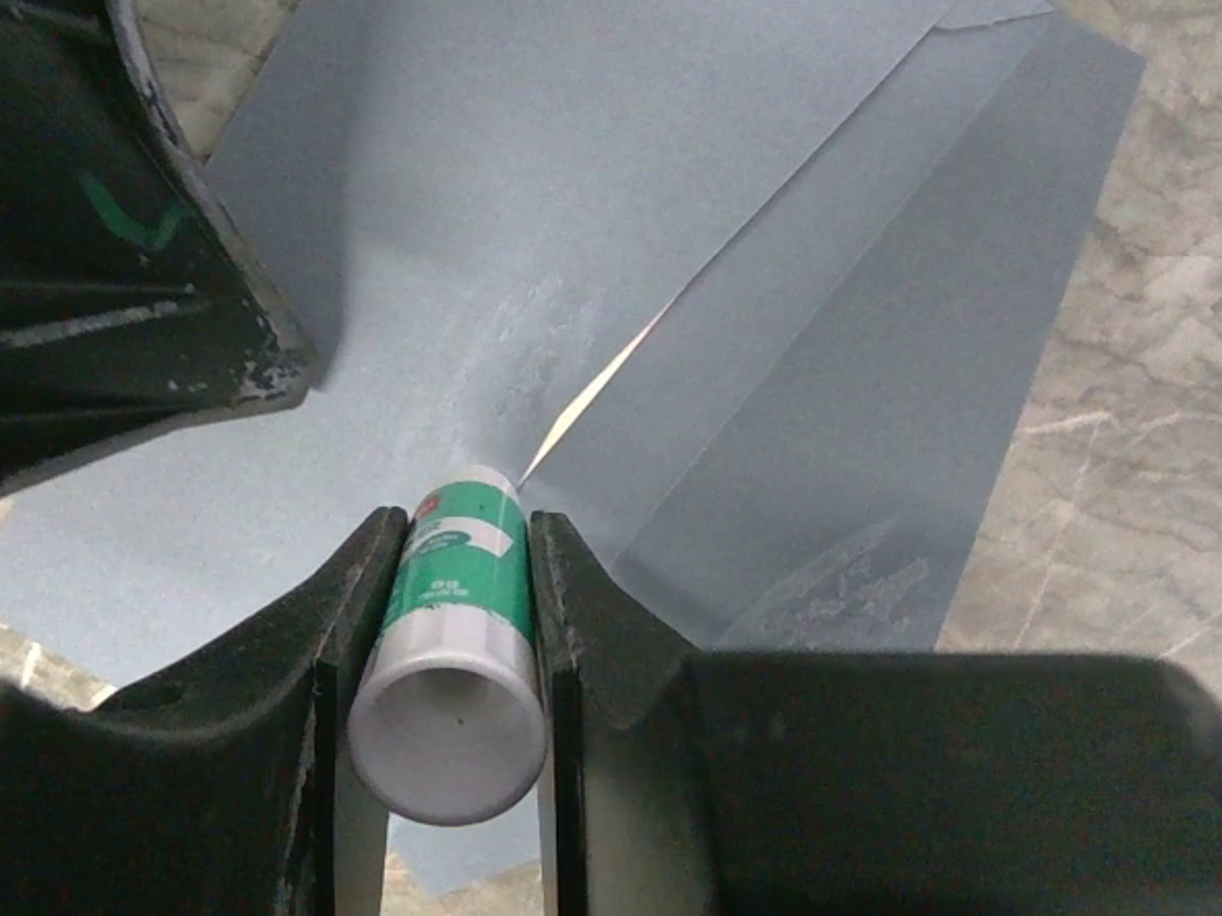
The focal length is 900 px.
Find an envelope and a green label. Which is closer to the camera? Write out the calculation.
Envelope: at (739, 131), depth ≈ 16.4 cm
Green label: at (464, 563), depth ≈ 11.1 cm
Comparison: 11.1 < 16.4
Closer: green label
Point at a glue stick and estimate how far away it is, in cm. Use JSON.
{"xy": [445, 728], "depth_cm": 8.9}
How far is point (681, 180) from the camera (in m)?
0.17
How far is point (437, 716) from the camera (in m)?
0.09
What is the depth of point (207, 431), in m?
0.18
